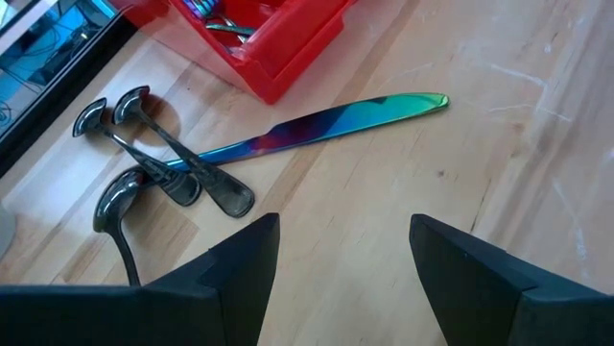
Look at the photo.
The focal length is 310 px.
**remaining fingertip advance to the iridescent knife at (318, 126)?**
9.2 cm

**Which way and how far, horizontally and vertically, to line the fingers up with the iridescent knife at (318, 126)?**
0.6 cm to the left; 1.9 cm up

